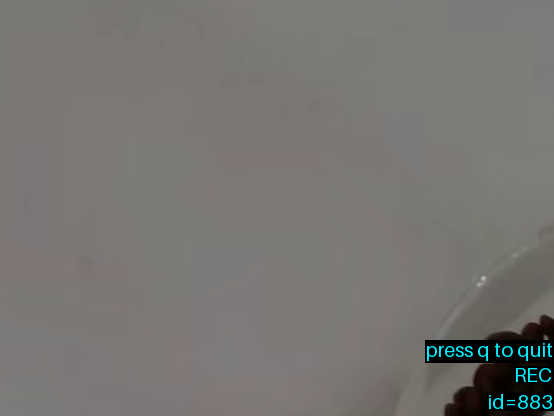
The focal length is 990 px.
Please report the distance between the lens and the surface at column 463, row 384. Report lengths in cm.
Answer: Close to 26.8 cm.
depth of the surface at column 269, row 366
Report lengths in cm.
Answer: Its depth is about 47.1 cm.
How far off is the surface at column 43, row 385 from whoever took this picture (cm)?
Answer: The camera is 49.4 cm from the surface at column 43, row 385.
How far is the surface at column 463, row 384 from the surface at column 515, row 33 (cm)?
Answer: Just about 16.4 cm.
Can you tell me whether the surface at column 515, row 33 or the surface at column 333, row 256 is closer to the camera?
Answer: I'd say the surface at column 515, row 33.
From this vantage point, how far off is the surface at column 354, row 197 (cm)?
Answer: About 42.0 cm from the camera.
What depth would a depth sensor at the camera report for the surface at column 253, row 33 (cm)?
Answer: 39.2 cm or so.
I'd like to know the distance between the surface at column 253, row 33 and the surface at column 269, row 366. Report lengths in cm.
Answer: Close to 16.4 cm.
